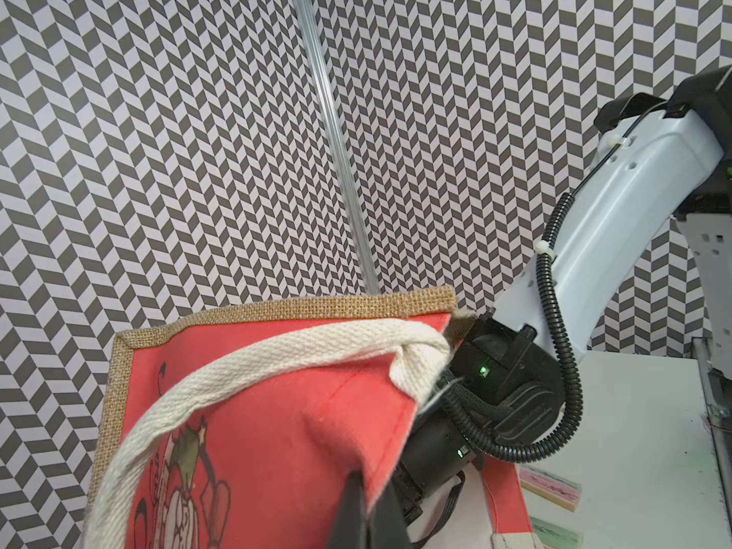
<question>What is the distance between the camera and the spot at x=659, y=404? Answer in a sentence.</question>
<answer>It's about 0.534 metres away.</answer>
<question>Compute the norm of the vector from the spot at x=659, y=404 to the spot at x=162, y=119. Tell me briefly.</question>
<answer>Estimated: 0.913 metres.</answer>
<question>Work out how far the spot at x=162, y=119 is from the camera's viewpoint. Tell me briefly.</question>
<answer>Approximately 0.584 metres.</answer>
